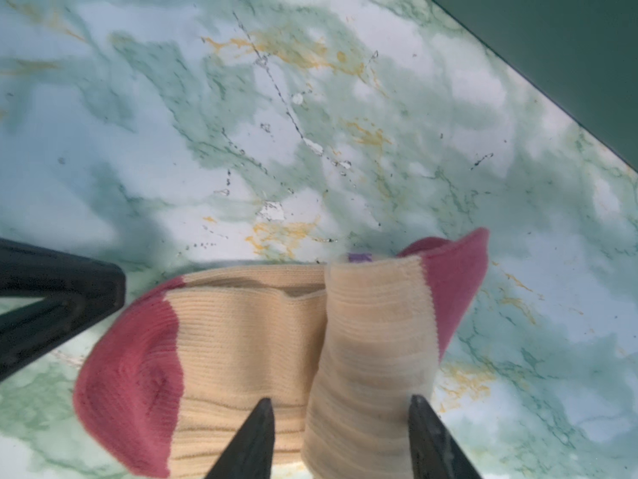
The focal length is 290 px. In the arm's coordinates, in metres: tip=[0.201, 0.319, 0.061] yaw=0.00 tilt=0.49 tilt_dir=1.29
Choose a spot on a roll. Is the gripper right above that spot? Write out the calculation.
Roll: pixel (373, 347)
Where the gripper would land: (332, 400)
Gap right in the picture ≈ 0.013 m
Gap up in the picture ≈ 0.019 m
Picture right, in the arm's axes = (cos(yaw), sin(yaw)) = (cos(0.00), sin(0.00)) = (1.000, 0.000)
Picture up, in the arm's axes = (-sin(yaw), cos(yaw)) = (0.000, 1.000)
Move = gap right × picture right + gap up × picture up = 0.013 × (1.000, 0.000) + 0.019 × (0.000, 1.000) = (0.013, 0.019) m
Target = tip + move = (0.201, 0.319) + (0.013, 0.019) = (0.214, 0.338) m
Distance to move = √(0.013² + 0.019²) = 0.023 m
Lined up (within 0.02 m)? 0.023 ≥ 0.02, so no
